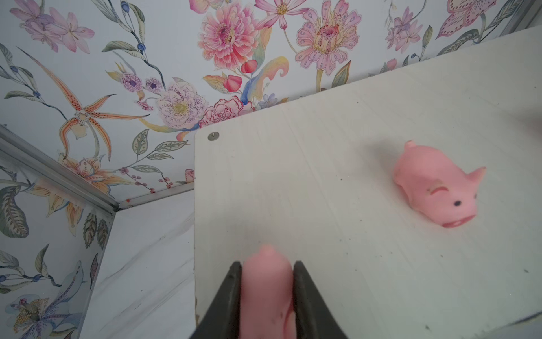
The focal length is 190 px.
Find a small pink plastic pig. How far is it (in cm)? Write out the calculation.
Location: (441, 189)
Opposite edges: (426, 215), (447, 157)
Apparent span = sqrt((447 - 426)^2 + (215 - 157)^2) = 62 px
True span ≈ 3.4 cm
Depth = focal length * true span / apparent span = 190 * 3.4 / 62 = 10.4 cm
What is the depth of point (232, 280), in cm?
7.9
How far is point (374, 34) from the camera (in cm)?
44.3
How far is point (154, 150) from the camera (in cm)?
52.5
